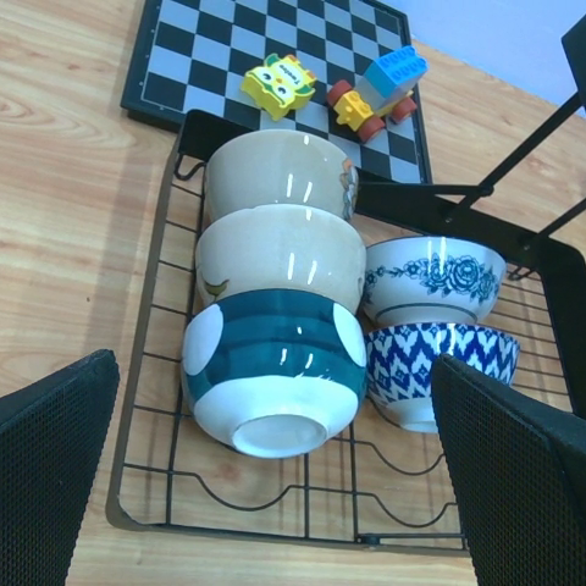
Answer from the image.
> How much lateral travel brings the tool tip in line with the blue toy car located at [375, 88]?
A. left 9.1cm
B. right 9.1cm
B
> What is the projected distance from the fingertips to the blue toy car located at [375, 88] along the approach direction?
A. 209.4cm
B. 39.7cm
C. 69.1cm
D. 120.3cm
B
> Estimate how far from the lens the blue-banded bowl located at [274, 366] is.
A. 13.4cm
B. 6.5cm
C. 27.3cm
C
